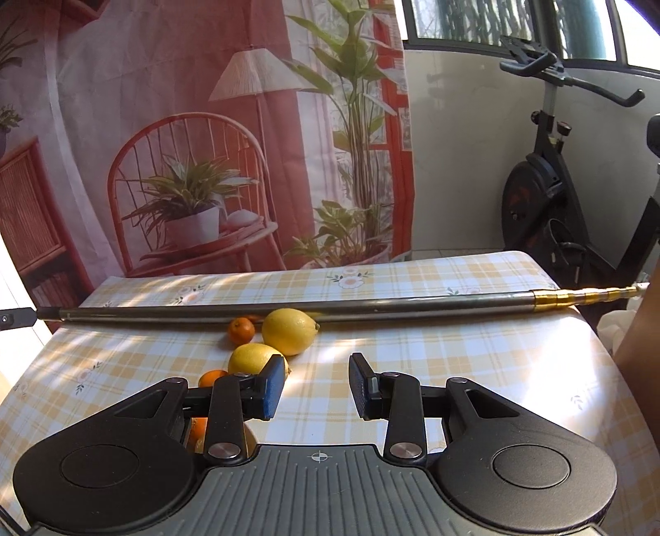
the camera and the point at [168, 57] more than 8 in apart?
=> Yes
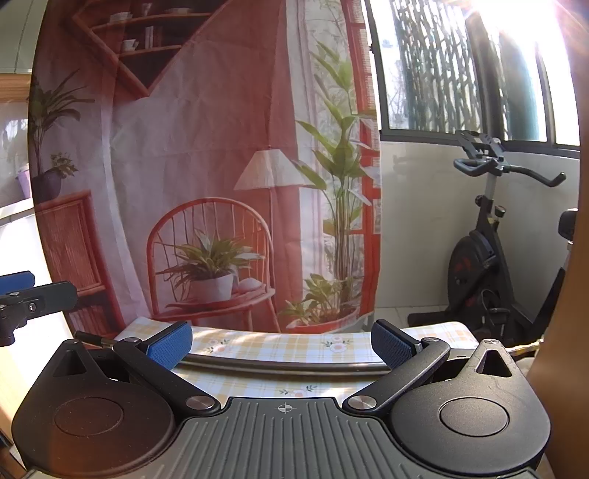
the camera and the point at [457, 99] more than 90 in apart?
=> No
